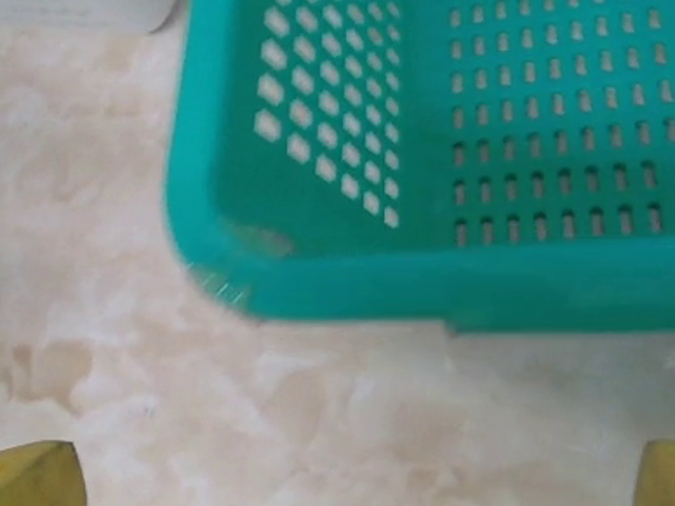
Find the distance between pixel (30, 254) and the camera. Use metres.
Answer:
0.297 metres from the camera.
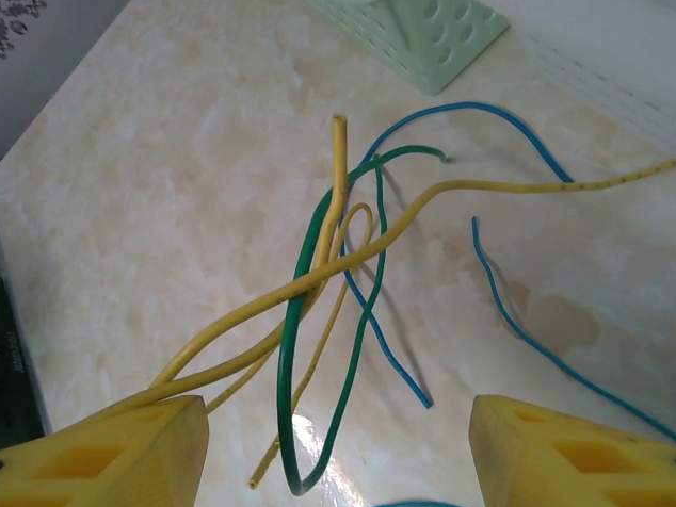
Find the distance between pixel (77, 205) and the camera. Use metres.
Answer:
0.366 metres from the camera.
